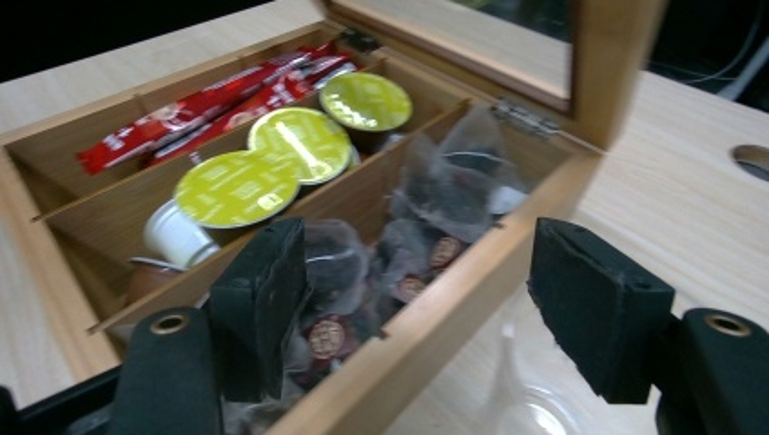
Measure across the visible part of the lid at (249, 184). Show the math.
Physical span ≈ 5.1 cm
Edges: (180, 207), (295, 169)
Span in pixels = √((295 − 180)² + (207 − 169)²) = 121 px
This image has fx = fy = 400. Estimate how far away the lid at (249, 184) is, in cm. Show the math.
Distance = focal length × physical span / span in pixels = 400 × 5.1 / 121 = 16.9 cm
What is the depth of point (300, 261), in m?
0.092
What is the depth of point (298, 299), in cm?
9.2
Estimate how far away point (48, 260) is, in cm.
15.2
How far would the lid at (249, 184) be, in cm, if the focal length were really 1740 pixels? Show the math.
Distance = focal length × physical span / span in pixels = 1740 × 5.1 / 121 = 73.3 cm
